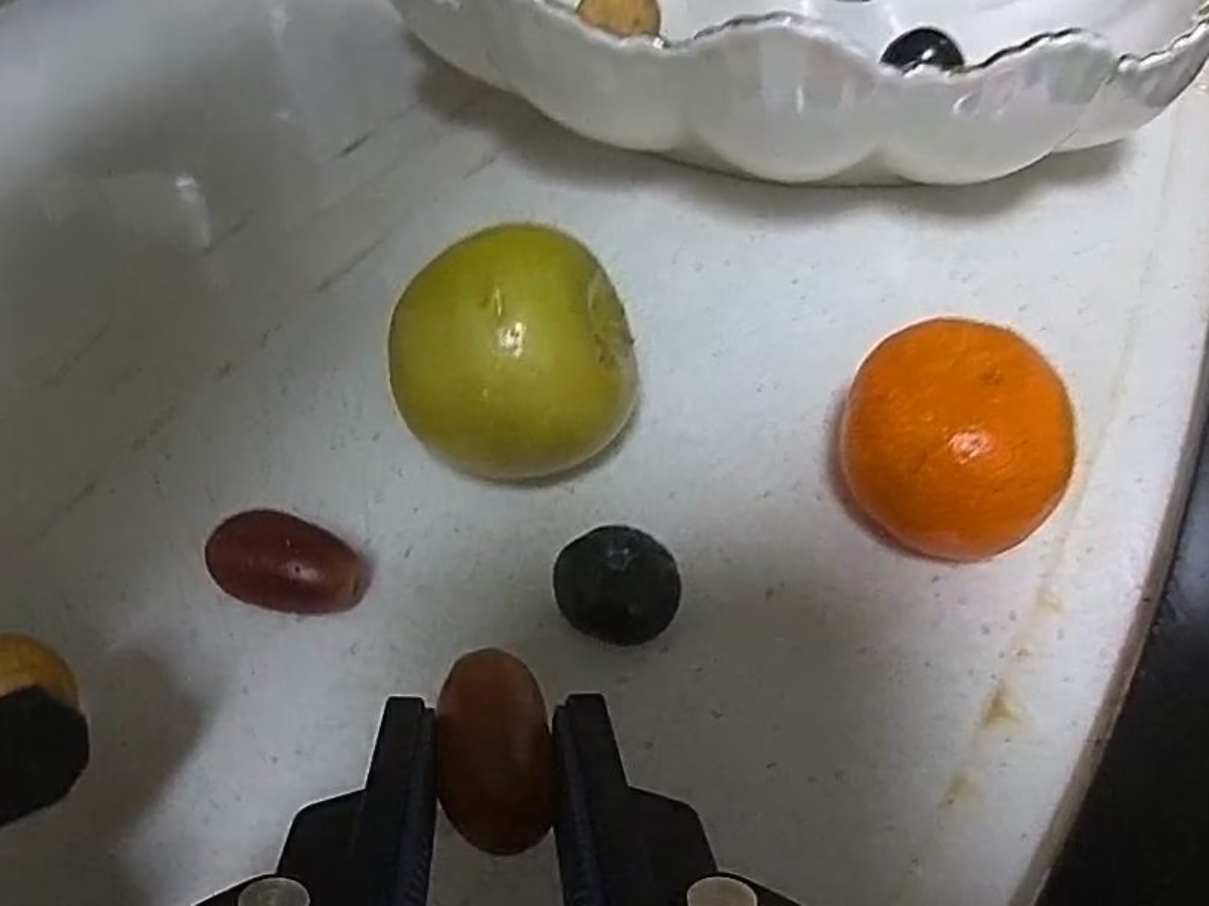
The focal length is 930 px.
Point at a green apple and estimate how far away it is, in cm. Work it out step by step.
Pixel: (507, 339)
Edge pixels: (470, 236), (550, 476)
Size in pixels = sqrt((550 - 470)^2 + (476 - 236)^2) = 253 px
Real size ≈ 4.7 cm
Depth = focal length * real size / size in pixels = 930 * 4.7 / 253 = 17.3 cm
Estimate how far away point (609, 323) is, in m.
0.165
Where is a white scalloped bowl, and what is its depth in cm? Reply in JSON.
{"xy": [1082, 14], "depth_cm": 25.0}
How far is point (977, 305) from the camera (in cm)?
19.9
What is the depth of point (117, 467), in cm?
21.1
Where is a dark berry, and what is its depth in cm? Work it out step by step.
Pixel: (615, 576)
Edge pixels: (552, 585), (680, 585)
Size in pixels = 680 - 552 = 128 px
Real size ≈ 2.2 cm
Depth = focal length * real size / size in pixels = 930 * 2.2 / 128 = 16.0 cm
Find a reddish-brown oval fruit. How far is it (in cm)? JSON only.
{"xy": [491, 704], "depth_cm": 12.2}
